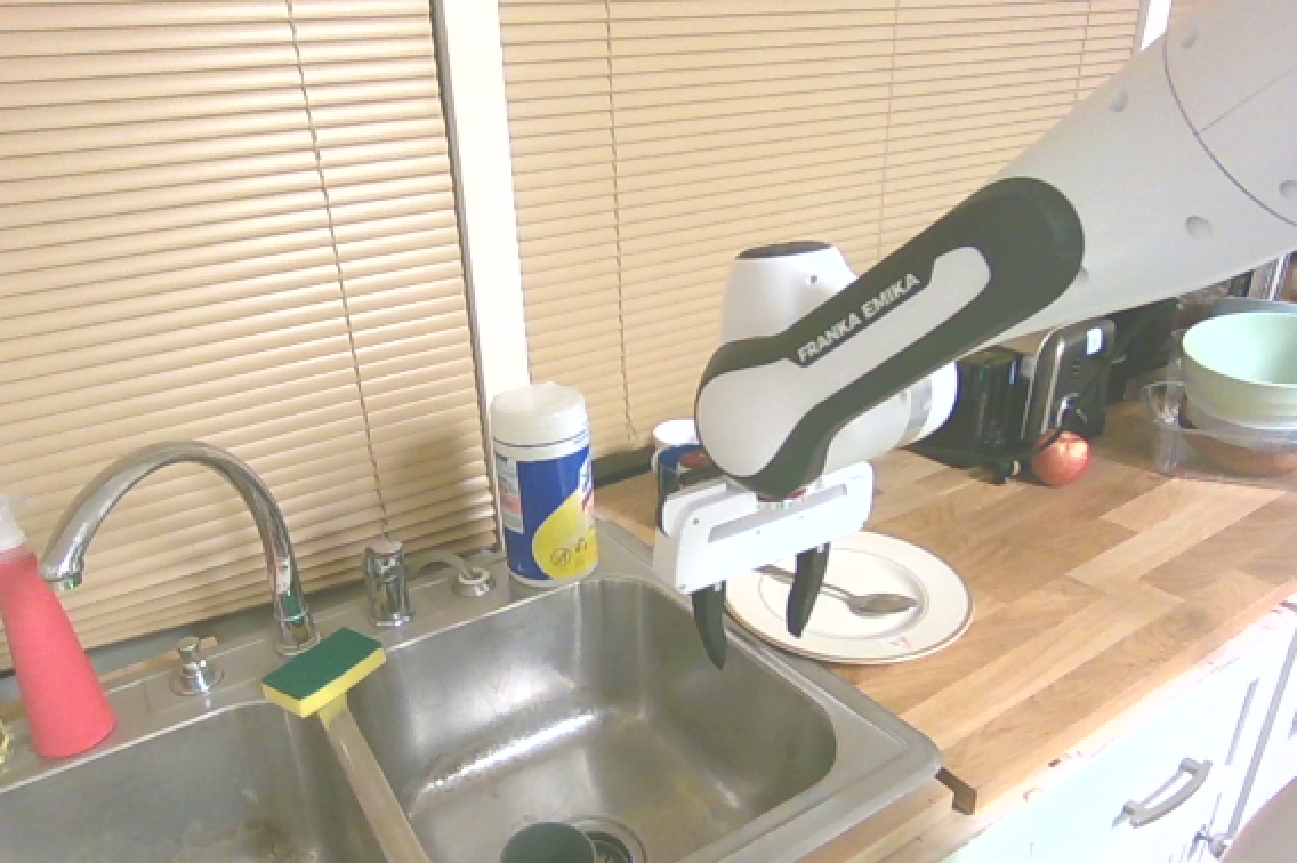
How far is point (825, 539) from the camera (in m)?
0.75
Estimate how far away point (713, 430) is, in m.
0.56
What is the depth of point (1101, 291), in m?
0.41
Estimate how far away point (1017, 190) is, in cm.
40.6
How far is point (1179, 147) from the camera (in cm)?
36.9
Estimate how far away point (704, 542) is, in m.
0.69
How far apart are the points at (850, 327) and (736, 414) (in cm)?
9.1
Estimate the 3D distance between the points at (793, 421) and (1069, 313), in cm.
14.8
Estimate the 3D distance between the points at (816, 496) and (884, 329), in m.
0.29
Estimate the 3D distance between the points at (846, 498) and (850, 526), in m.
0.03
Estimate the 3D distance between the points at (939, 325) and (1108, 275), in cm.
7.2
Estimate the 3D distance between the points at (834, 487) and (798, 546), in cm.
5.7
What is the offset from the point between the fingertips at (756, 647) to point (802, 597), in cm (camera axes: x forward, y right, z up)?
-0.8, 3.8, 4.5
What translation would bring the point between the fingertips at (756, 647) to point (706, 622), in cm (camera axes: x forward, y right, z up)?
-4.0, -5.0, 2.9
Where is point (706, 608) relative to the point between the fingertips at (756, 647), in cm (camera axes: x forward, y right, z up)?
-5.1, -5.2, 4.3
